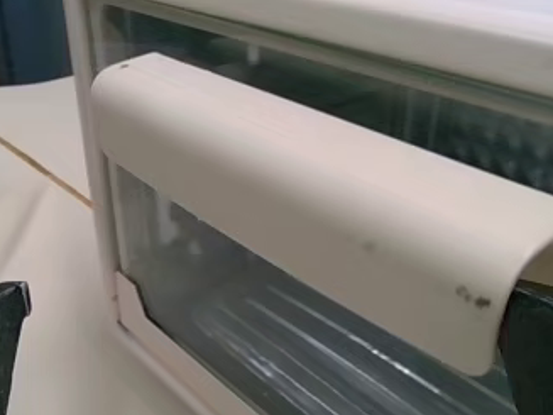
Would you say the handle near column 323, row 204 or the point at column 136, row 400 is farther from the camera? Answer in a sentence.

That's the point at column 136, row 400.

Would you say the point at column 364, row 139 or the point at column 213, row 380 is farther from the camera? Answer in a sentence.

That's the point at column 213, row 380.

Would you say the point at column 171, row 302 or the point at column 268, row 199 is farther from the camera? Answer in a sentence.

That's the point at column 171, row 302.

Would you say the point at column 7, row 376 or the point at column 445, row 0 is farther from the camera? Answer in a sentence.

That's the point at column 445, row 0.

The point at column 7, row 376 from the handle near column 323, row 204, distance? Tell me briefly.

Close to 6.4 centimetres.

